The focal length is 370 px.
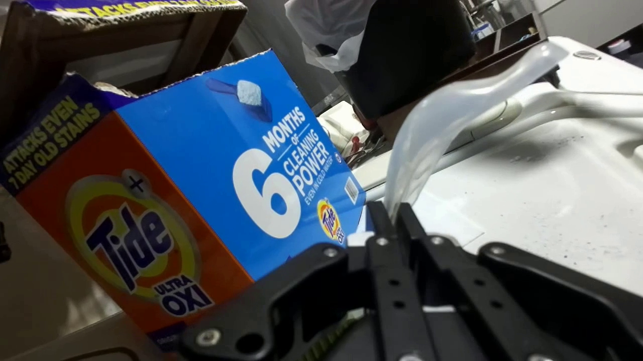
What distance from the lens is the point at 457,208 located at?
1.330 ft

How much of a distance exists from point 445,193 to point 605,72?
1.281 feet

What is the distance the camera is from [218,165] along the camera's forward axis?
31.4cm

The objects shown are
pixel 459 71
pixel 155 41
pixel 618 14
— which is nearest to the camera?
pixel 155 41

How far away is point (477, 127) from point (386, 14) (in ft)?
1.145

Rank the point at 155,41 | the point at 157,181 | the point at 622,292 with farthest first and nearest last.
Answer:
the point at 155,41 > the point at 157,181 > the point at 622,292

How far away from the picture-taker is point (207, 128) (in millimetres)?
320

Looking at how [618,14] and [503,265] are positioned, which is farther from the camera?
[618,14]

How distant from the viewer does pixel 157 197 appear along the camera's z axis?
275mm

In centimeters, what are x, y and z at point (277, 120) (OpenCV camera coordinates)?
(-5.6, -7.4, 43.3)

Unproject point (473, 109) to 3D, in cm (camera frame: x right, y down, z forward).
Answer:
(7.0, -3.5, 17.3)

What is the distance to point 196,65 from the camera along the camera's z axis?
22.34 inches

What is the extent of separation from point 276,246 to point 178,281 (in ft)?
0.283

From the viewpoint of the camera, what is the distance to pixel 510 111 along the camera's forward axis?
20.49 inches

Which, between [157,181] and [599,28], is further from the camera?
[599,28]

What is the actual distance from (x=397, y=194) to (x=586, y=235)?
0.165 m

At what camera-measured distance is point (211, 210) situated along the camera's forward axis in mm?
288

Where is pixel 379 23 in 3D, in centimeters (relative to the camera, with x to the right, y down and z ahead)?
(11.2, -32.8, 75.5)

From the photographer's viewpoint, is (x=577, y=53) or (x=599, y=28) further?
(x=599, y=28)

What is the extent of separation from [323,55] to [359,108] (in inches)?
5.59

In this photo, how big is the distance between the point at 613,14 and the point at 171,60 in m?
2.974

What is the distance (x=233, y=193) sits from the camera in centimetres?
31.5

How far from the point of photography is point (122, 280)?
323 millimetres
